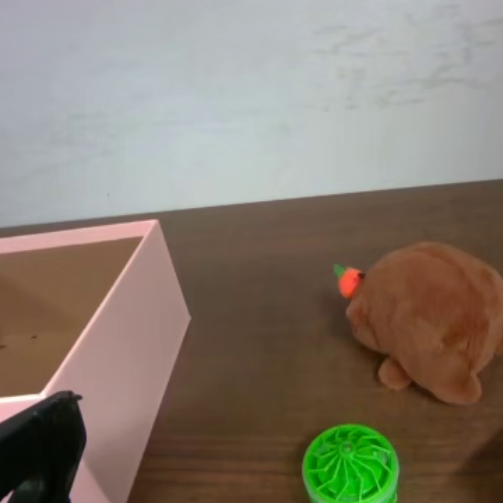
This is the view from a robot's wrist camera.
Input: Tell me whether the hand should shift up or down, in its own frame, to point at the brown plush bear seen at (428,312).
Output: down
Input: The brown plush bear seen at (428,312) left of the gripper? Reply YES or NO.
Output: NO
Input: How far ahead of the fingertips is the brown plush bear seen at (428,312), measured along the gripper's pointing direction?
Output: 0.169m
